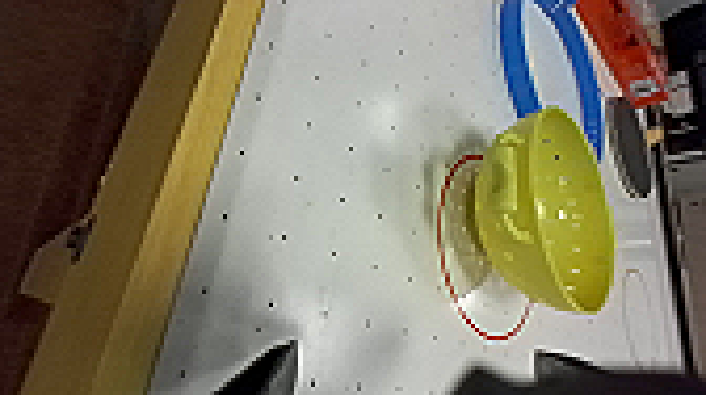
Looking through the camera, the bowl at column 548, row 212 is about 26.8 cm away.
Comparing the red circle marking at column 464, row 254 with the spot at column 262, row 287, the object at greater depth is the red circle marking at column 464, row 254.
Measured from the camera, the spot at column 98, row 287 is 11.4 cm away.
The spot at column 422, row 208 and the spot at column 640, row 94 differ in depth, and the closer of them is the spot at column 422, row 208.
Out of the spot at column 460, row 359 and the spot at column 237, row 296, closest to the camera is the spot at column 237, row 296.
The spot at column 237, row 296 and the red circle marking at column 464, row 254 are 14.5 cm apart.
